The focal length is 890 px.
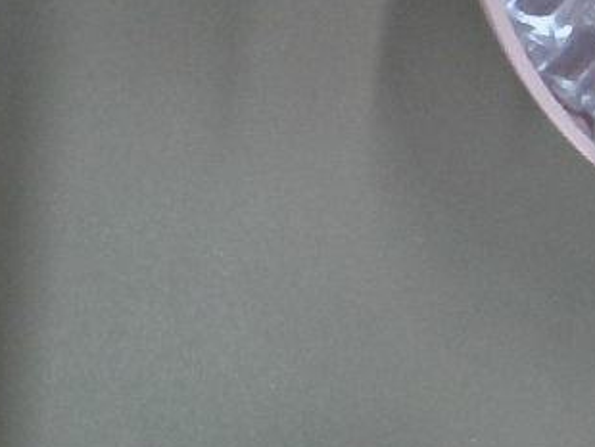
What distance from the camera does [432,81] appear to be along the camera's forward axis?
294mm

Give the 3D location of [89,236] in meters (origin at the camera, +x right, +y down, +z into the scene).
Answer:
(-0.070, 0.004, 0.301)

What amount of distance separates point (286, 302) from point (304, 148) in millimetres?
54

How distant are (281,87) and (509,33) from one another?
111 millimetres

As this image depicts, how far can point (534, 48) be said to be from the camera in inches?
8.76

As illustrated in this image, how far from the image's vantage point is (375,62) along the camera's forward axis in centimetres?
29.1

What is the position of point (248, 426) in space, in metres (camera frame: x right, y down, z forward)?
(-0.017, 0.073, 0.320)

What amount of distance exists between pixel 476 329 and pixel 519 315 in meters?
0.016

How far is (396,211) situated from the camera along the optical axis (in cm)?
30.4

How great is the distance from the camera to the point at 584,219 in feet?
1.012

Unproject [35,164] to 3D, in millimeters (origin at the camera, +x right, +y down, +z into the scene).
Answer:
(-86, -20, 294)

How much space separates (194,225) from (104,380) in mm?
64

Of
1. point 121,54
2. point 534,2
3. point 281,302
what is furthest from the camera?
point 281,302

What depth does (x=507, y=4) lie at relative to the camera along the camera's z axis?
217 millimetres

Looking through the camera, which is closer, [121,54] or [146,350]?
[121,54]

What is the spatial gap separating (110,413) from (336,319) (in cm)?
8.6

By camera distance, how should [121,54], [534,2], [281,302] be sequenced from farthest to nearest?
[281,302]
[121,54]
[534,2]

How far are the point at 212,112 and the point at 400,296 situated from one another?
9.2 cm

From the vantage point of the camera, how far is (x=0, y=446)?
31.7cm

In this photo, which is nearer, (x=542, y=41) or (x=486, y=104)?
(x=542, y=41)

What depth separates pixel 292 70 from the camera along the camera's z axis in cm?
29.1

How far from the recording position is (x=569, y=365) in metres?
0.321
